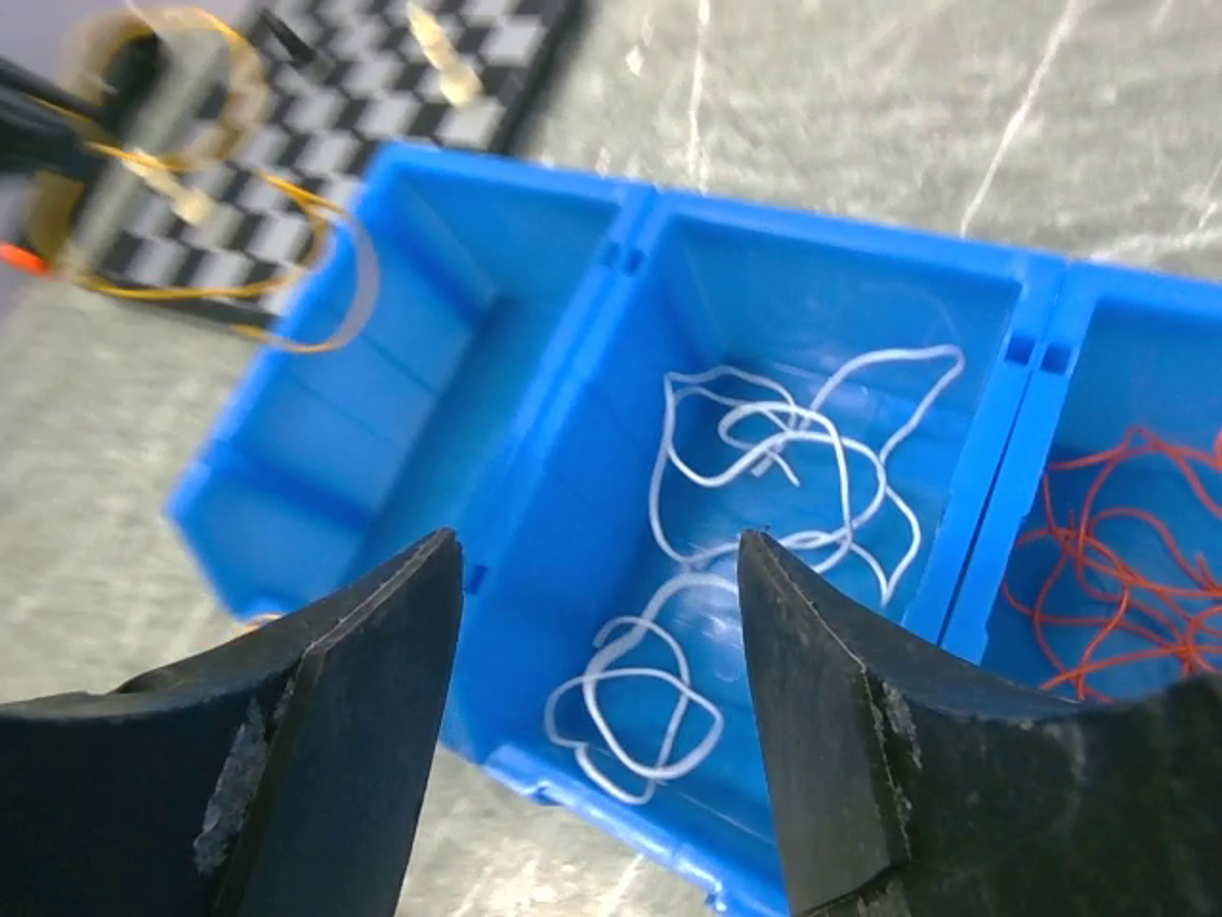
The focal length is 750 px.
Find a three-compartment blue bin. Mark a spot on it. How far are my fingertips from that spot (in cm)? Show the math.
Where the fingertips would meet: at (598, 548), depth: about 14.9 cm
Three-compartment blue bin: at (489, 409), depth: about 42.5 cm
Forward = object depth - fingertip depth = 42.5 - 14.9 = 27.6 cm
Right of the fingertips: about -7.2 cm
Down from the fingertips: about -4.4 cm
Straight-line distance = sqrt(forward^2 + right^2 + down^2) = sqrt(27.6^2 + (-7.2)^2 + (-4.4)^2) = 28.9 cm
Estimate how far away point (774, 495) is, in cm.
35.5
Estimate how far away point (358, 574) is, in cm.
41.2
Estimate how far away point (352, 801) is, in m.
0.090
